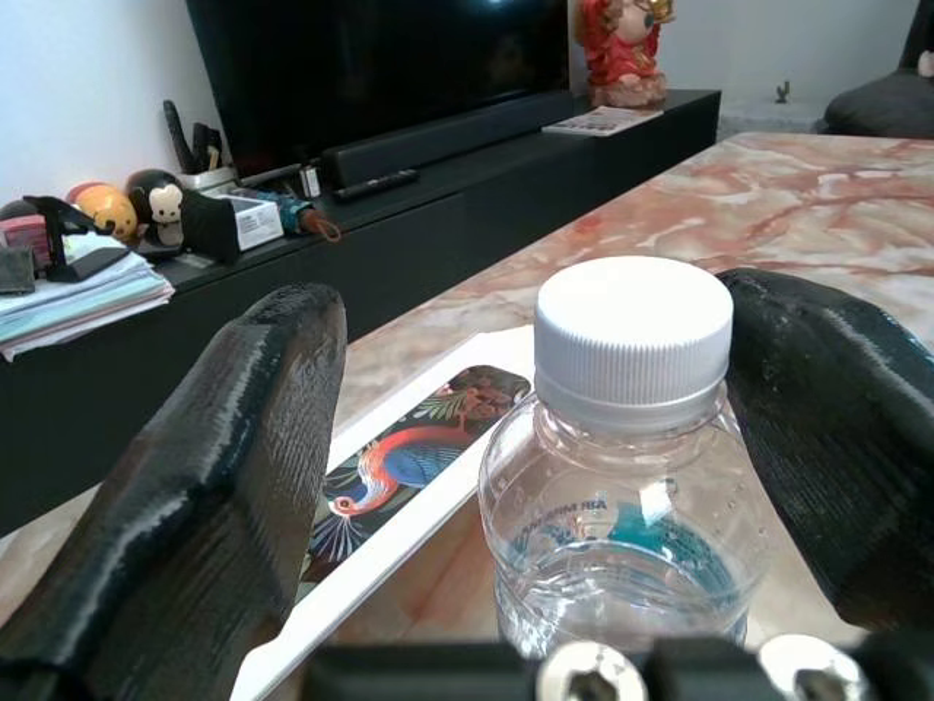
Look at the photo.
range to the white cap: 0.076 m.
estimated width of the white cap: 0.025 m.
